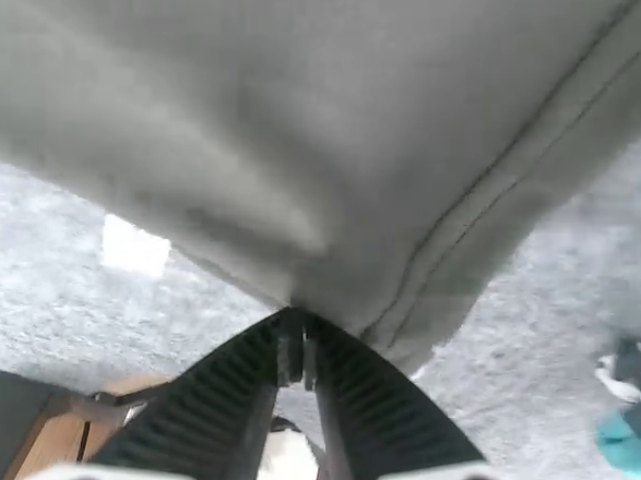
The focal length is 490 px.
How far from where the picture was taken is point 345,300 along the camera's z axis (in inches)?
5.78

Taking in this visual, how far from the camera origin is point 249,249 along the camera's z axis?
0.140m

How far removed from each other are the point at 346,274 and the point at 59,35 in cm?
8.9

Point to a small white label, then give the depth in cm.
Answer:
[135, 246], 16.1 cm

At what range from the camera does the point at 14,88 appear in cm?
12.1

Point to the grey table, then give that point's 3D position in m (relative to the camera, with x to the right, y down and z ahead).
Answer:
(588,308), at (0.078, 0.020, 0.142)

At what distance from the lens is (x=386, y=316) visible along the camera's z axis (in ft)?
0.480

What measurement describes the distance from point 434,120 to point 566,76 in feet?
0.086

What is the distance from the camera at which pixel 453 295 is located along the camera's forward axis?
0.134 m

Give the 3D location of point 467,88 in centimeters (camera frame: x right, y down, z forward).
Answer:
(2.9, -3.0, 9.8)

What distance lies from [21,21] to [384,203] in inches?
3.54

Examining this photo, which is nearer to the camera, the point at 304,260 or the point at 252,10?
the point at 252,10

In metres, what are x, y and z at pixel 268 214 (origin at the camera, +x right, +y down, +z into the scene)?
(-0.014, -0.007, 0.130)

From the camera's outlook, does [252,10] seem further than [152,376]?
No

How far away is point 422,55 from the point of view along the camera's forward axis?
0.094 metres

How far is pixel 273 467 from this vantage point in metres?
0.257

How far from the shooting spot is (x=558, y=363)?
166mm

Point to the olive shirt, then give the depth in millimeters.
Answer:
[303, 145], 117 millimeters

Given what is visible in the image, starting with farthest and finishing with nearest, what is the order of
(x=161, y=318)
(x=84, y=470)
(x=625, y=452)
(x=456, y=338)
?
(x=161, y=318) → (x=456, y=338) → (x=625, y=452) → (x=84, y=470)

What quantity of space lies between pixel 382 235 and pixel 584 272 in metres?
0.056
